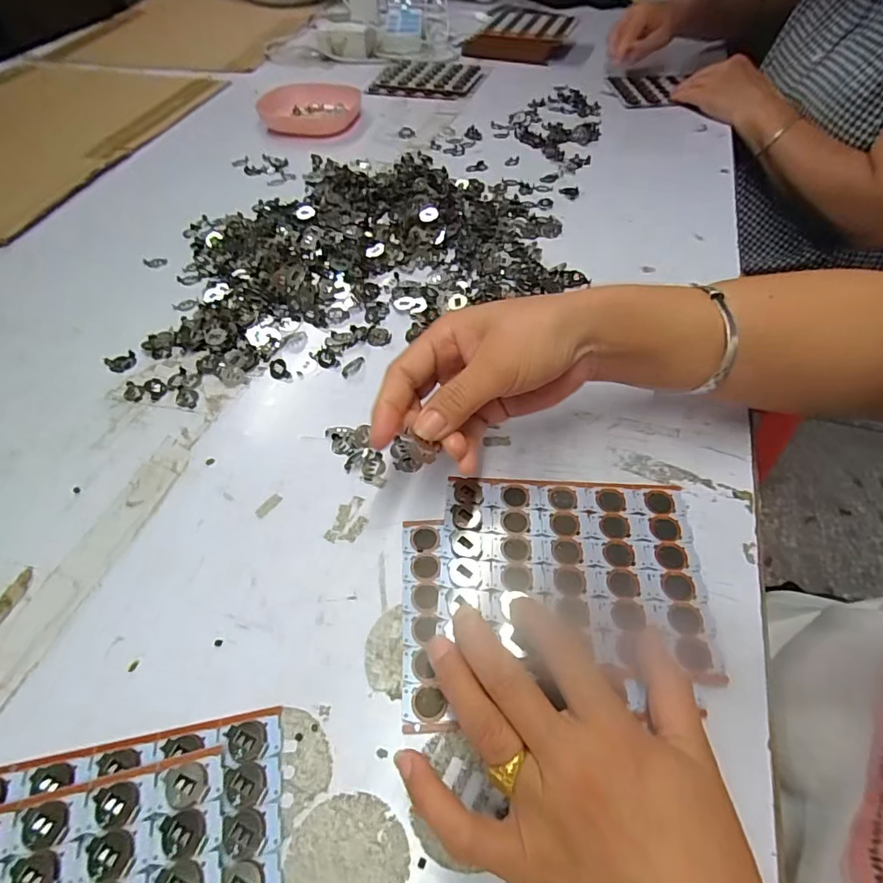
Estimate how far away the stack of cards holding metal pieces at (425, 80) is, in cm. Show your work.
Edges: (374, 79), (480, 81)
Actual size ≈ 16.9 cm
Size in pixels = sqrt((480 - 374)^2 + (81 - 79)^2) = 106 px
Focal length ≈ 500 px
Depth = focal length * actual size / size in pixels = 500 * 16.9 / 106 = 79.7 cm
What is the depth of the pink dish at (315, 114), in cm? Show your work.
Edges: (256, 109), (361, 109)
Actual size ≈ 14.9 cm
Size in pixels = 361 - 256 = 105 px
Depth = focal length * actual size / size in pixels = 500 * 14.9 / 105 = 71.0 cm
